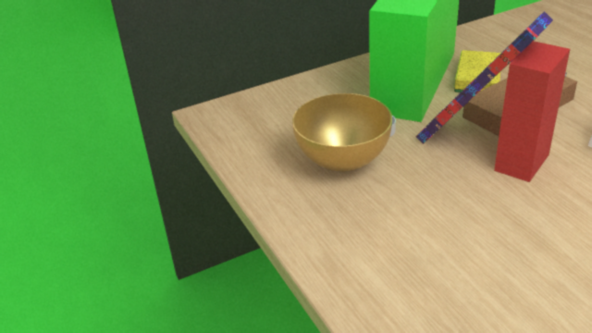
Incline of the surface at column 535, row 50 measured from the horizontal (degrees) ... 0
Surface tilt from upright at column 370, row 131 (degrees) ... 37
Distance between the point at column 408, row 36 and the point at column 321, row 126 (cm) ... 18.2
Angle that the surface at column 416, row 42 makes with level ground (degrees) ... 90
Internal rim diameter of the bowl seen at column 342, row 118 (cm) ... 13.6
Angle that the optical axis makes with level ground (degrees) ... 36
